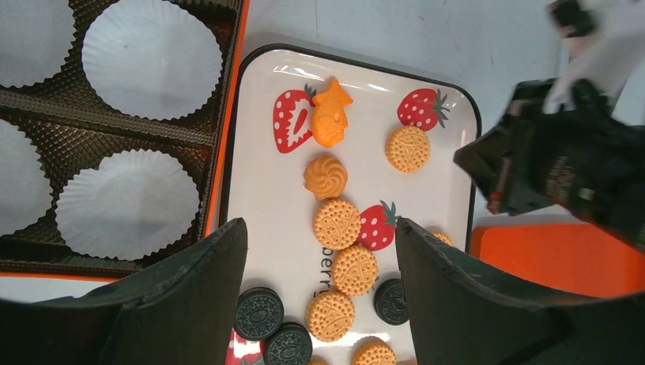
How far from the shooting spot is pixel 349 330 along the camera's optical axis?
335 mm

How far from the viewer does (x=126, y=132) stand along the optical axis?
26.2 centimetres

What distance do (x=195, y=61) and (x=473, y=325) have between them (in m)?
0.289

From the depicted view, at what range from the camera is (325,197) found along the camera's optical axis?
31.9 centimetres

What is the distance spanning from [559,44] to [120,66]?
503 millimetres

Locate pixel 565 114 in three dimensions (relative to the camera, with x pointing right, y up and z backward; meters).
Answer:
(0.160, 0.045, -0.221)

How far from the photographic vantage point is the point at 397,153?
1.127ft

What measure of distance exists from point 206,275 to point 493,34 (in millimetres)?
431

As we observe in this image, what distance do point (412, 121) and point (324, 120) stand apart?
106 millimetres

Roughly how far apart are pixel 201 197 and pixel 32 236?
0.118 meters

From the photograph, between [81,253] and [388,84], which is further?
[388,84]

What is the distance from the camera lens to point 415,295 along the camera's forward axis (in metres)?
0.117

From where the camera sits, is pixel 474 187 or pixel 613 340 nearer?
pixel 613 340

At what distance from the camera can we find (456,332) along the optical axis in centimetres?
8.1

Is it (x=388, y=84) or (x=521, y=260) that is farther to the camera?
(x=521, y=260)

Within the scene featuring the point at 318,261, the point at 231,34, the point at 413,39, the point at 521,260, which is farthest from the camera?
the point at 521,260

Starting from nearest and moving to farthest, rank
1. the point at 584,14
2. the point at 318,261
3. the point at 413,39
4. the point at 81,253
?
1. the point at 584,14
2. the point at 81,253
3. the point at 318,261
4. the point at 413,39

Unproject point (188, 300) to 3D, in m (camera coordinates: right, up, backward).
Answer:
(-0.034, -0.030, -0.085)

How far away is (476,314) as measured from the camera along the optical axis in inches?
2.76

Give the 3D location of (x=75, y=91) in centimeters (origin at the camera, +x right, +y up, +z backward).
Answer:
(-18.6, 6.9, -25.4)

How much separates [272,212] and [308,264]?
0.061m

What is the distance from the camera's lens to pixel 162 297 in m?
0.071

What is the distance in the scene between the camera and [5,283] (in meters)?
0.245
